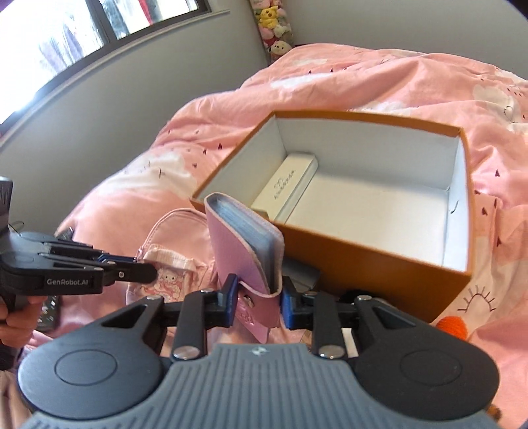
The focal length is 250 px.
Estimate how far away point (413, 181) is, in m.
0.326
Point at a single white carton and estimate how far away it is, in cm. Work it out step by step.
Position in the image: (287, 184)
Endpoints: (272, 175), (302, 194)
Span in pixels = √((302 - 272)² + (194 - 175)²) = 36 px
Physical span ≈ 5.9 cm
Depth = focal length · physical span / span in pixels = 250 · 5.9 / 36 = 41.0 cm
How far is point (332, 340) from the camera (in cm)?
6.1
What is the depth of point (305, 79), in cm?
52.6
